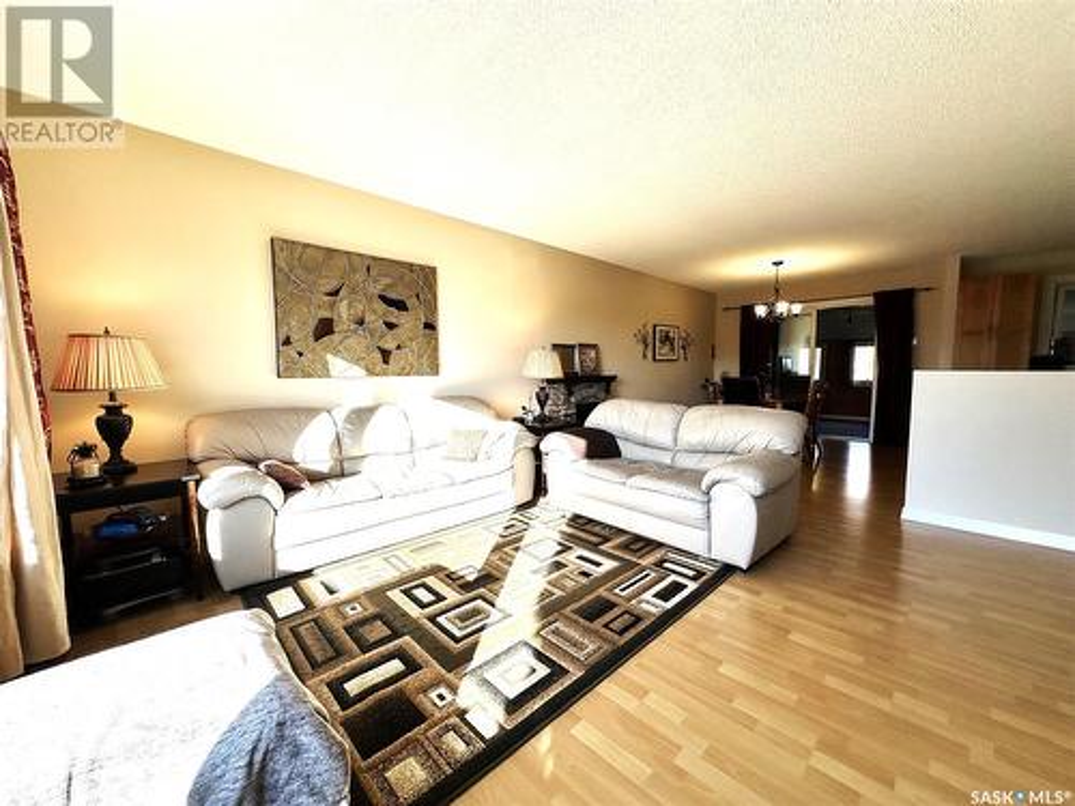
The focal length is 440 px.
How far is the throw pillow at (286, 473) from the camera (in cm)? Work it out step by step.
Endpoints: (265, 459), (304, 489)
True size ≈ 27.4 cm
Size in pixels = √((304 − 265)² + (489 − 459)²) = 49 px
Depth = focal length × true size ÷ size in pixels = 440 × 27.4 ÷ 49 = 246.0 cm
